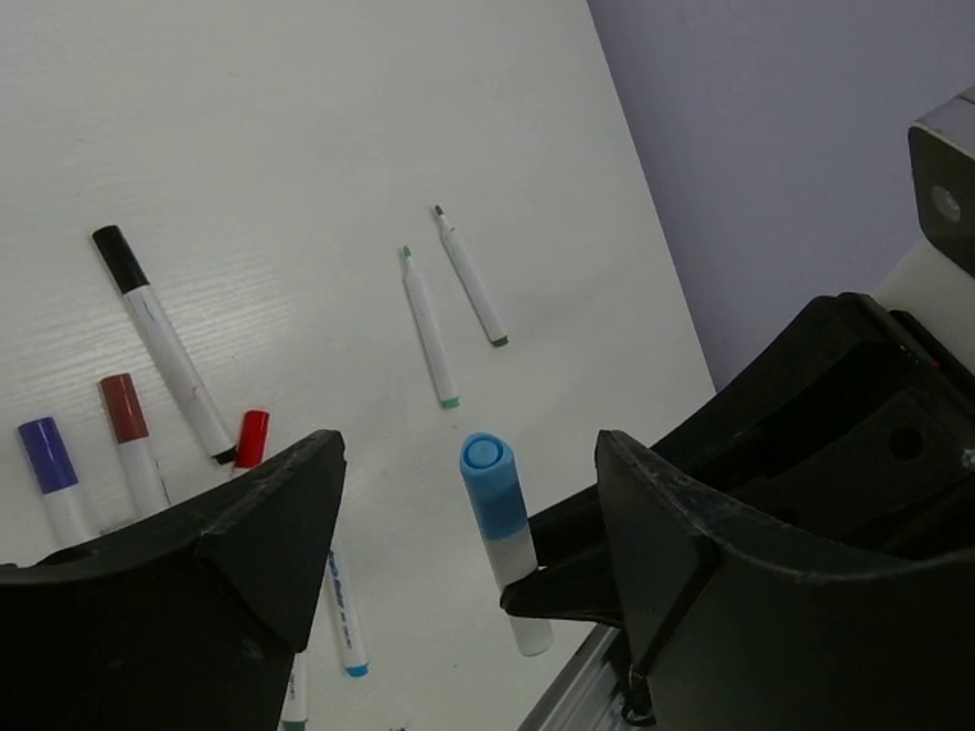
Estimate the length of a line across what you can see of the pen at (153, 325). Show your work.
True span: about 12.3 cm
Opposite edges: (101, 228), (228, 464)
Apparent span = sqrt((228 - 101)^2 + (464 - 228)^2) = 268 px
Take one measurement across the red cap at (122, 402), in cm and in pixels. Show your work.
True span: about 3.0 cm
Opposite edges: (114, 375), (133, 439)
Apparent span = sqrt((133 - 114)^2 + (439 - 375)^2) = 67 px
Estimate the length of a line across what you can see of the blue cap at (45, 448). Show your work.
True span: about 2.9 cm
Opposite edges: (35, 421), (60, 487)
Apparent span = sqrt((60 - 35)^2 + (487 - 421)^2) = 71 px
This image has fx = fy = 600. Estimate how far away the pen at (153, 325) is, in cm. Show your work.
Distance from the camera = focal length * true span / apparent span = 600 * 12.3 / 268 = 27.5 cm
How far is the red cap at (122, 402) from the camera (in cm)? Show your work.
Distance from the camera = focal length * true span / apparent span = 600 * 3.0 / 67 = 26.9 cm
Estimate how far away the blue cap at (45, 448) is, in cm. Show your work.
Distance from the camera = focal length * true span / apparent span = 600 * 2.9 / 71 = 24.5 cm
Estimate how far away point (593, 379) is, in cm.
53.3
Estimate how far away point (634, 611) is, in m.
0.11
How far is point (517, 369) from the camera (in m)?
0.46
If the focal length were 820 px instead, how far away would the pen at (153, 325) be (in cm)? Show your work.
Distance from the camera = focal length * true span / apparent span = 820 * 12.3 / 268 = 37.6 cm
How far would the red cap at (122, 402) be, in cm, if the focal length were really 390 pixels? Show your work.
Distance from the camera = focal length * true span / apparent span = 390 * 3.0 / 67 = 17.5 cm
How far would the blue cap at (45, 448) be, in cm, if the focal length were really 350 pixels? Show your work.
Distance from the camera = focal length * true span / apparent span = 350 * 2.9 / 71 = 14.3 cm
